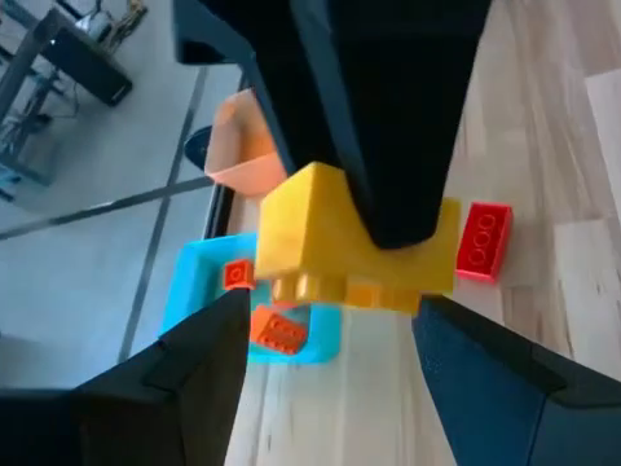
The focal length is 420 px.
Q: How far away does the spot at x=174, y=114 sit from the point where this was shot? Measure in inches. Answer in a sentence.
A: The distance from the camera to the spot at x=174, y=114 is 106.5 inches.
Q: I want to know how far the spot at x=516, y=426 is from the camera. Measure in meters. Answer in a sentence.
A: The range from the camera to the spot at x=516, y=426 is 0.067 meters.
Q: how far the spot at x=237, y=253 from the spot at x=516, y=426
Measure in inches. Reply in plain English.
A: Straight-line distance, the spot at x=237, y=253 to the spot at x=516, y=426: 16.7 inches.
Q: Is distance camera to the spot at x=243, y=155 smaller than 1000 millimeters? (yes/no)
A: Yes
